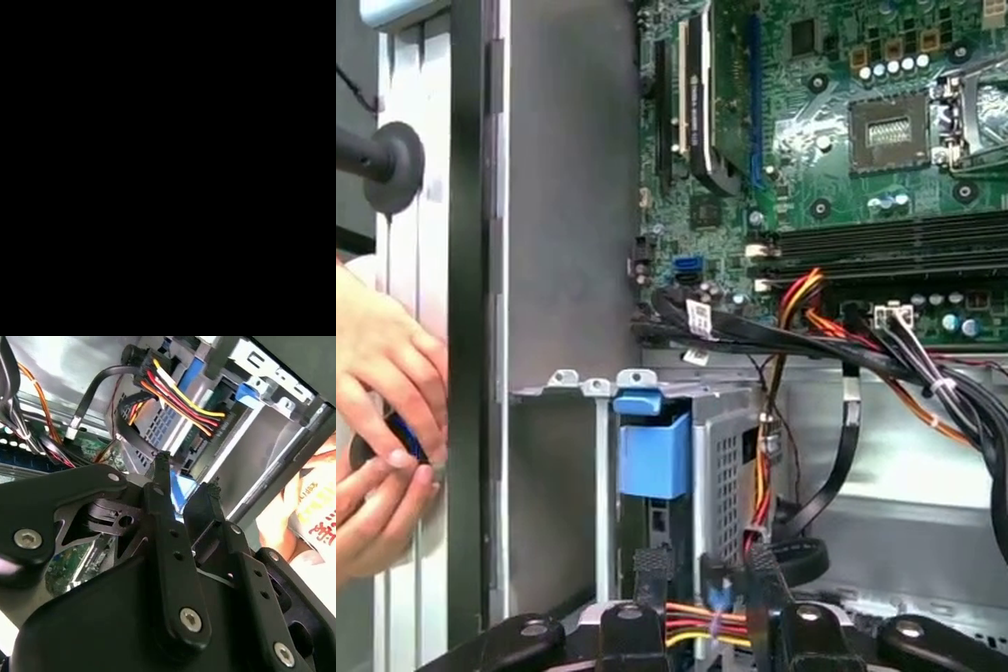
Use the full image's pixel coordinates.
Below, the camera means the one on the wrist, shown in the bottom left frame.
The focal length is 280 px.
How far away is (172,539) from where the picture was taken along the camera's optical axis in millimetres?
88

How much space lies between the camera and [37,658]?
4.9cm

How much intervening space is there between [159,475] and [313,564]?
640 millimetres

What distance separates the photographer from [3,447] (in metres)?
0.27

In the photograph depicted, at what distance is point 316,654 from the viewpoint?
0.277ft

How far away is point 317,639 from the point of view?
0.286 ft

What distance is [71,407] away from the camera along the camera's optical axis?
29.3 centimetres

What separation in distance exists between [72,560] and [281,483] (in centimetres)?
26.6

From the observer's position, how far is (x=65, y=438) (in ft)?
0.84

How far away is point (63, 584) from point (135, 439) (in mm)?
280

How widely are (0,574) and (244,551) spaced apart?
85 millimetres

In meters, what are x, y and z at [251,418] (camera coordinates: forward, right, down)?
(0.197, 0.059, -0.060)

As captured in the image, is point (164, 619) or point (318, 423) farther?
point (318, 423)

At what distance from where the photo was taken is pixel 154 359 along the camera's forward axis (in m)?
0.17

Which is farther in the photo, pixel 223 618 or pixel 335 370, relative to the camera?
pixel 335 370

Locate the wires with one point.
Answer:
[178, 399]

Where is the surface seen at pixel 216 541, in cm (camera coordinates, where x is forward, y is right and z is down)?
(11.8, 2.0, 1.6)

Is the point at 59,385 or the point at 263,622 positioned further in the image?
the point at 59,385
